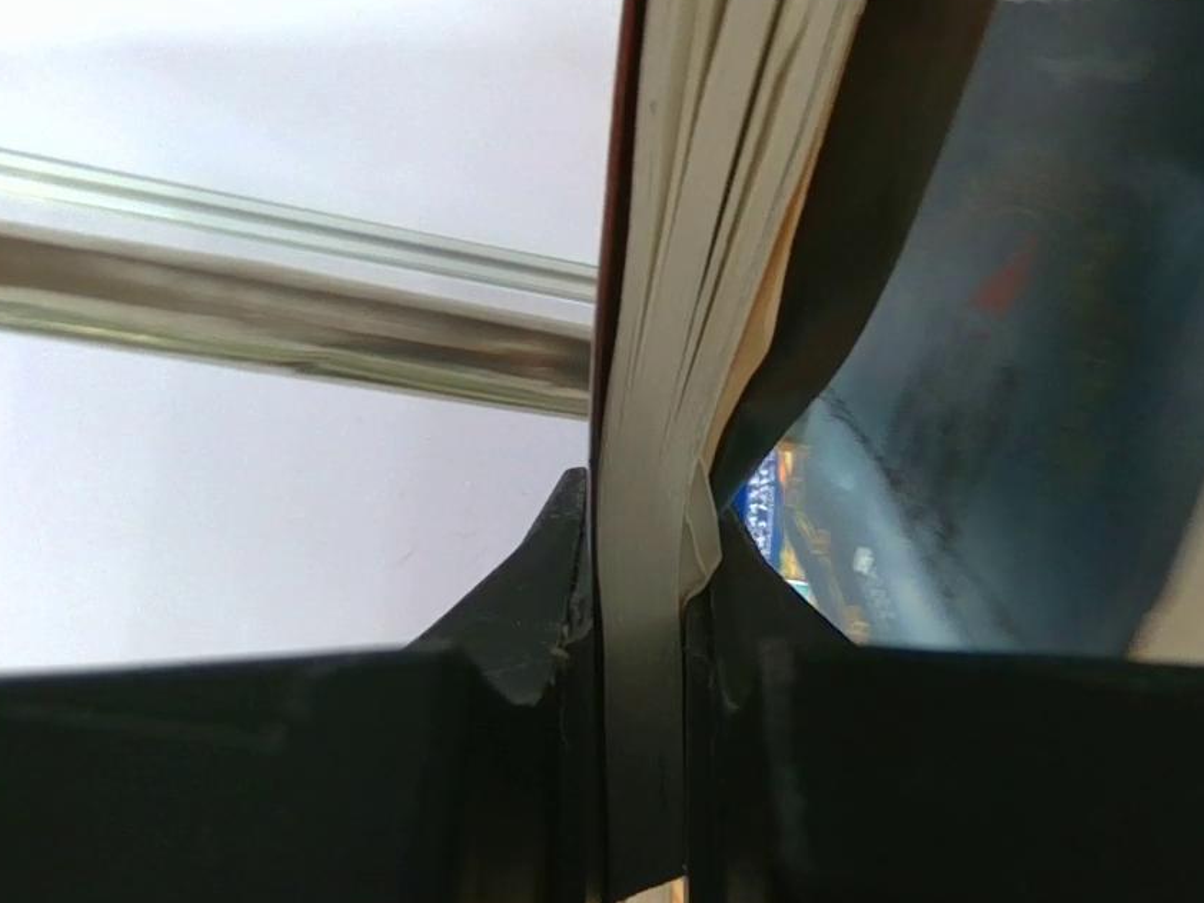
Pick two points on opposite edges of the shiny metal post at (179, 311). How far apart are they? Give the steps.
Actual size ~ 2.4 cm
Edges: (172, 354), (189, 255)
Apparent size = sqrt((189 - 172)**2 + (354 - 255)**2) = 100 px
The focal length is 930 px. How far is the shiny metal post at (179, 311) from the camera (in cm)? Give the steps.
Depth = focal length * actual size / apparent size = 930 * 2.4 / 100 = 22.3 cm
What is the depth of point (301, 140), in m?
0.664
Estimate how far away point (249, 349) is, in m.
0.226
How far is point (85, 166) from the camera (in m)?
0.733
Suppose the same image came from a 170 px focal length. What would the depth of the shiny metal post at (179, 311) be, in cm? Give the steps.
Depth = focal length * actual size / apparent size = 170 * 2.4 / 100 = 4.1 cm
